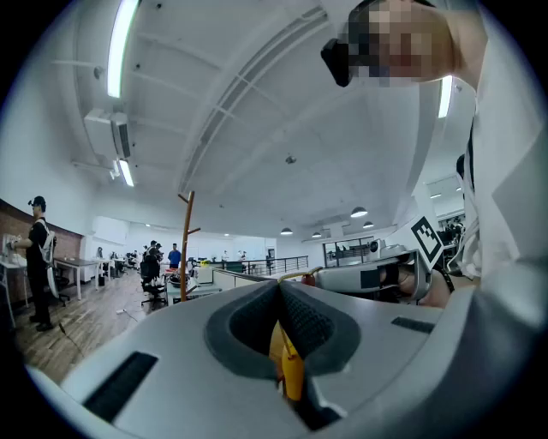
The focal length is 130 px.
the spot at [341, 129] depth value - 2.3 metres
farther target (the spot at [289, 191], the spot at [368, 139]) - the spot at [289, 191]
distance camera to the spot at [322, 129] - 2.3 metres
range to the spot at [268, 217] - 6.4 metres
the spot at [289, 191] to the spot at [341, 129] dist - 2.6 metres
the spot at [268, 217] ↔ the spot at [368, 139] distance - 5.1 metres
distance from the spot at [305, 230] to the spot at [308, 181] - 3.4 metres
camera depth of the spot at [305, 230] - 6.8 metres
